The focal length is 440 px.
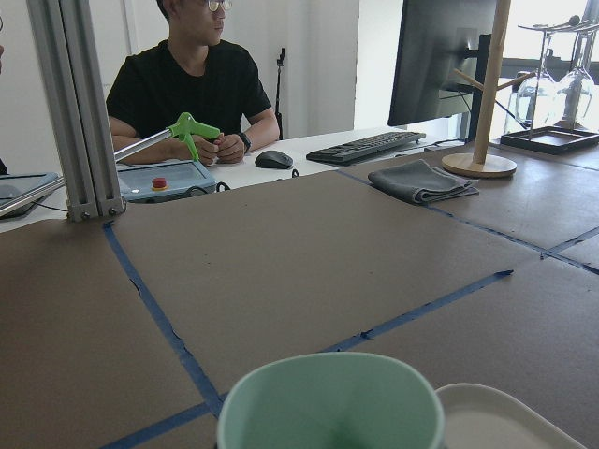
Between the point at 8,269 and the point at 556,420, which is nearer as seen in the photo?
the point at 556,420

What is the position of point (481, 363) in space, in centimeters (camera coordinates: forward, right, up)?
(31.9, 13.3, -10.0)

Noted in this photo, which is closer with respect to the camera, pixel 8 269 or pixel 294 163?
pixel 8 269

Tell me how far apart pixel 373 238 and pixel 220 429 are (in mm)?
388

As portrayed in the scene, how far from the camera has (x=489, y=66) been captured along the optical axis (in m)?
0.71

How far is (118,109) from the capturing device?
1.29 metres

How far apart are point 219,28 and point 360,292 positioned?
1.15 m

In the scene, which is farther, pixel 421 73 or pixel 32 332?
pixel 421 73

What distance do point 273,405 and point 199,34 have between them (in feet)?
4.32

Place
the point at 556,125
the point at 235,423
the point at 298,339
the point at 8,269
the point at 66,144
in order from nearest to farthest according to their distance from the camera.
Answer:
the point at 235,423, the point at 298,339, the point at 8,269, the point at 66,144, the point at 556,125

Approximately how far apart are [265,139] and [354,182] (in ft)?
2.50

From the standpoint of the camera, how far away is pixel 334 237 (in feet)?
1.73

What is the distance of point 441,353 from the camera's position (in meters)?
0.33

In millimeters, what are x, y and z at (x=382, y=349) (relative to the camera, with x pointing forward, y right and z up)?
(334, 63, -94)

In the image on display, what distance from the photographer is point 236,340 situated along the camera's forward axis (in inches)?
13.57

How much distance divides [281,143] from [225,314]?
45.57 inches

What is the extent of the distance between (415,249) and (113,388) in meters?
0.34

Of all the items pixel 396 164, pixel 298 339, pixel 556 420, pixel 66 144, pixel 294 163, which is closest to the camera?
pixel 556 420

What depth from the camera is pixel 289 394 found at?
18.1 cm

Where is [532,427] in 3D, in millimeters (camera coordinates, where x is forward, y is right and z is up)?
(254, 136, -117)

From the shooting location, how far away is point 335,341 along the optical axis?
34.2cm

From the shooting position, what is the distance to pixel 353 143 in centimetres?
135.7

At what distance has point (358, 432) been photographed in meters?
0.18
